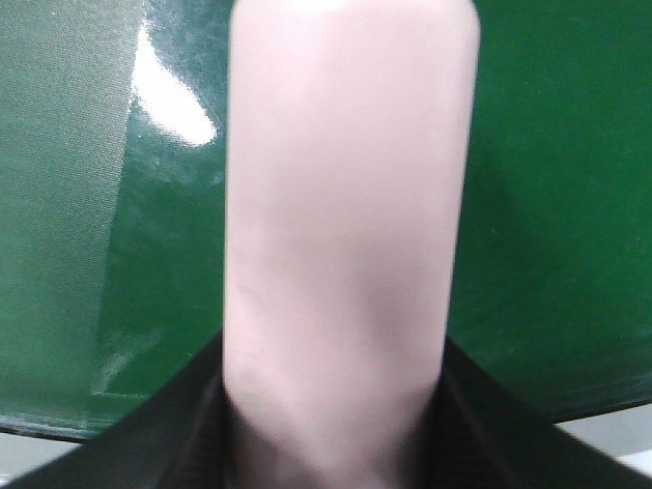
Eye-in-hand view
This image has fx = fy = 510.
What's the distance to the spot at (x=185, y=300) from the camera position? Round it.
0.26 meters from the camera.
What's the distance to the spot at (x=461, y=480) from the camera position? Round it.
0.09 meters from the camera.
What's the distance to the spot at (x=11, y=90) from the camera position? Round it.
0.24 meters from the camera.
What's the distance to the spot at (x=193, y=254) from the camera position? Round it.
0.25 meters from the camera.
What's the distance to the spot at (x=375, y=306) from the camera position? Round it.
0.09 meters from the camera.
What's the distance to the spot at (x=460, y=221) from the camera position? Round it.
0.24 meters from the camera.
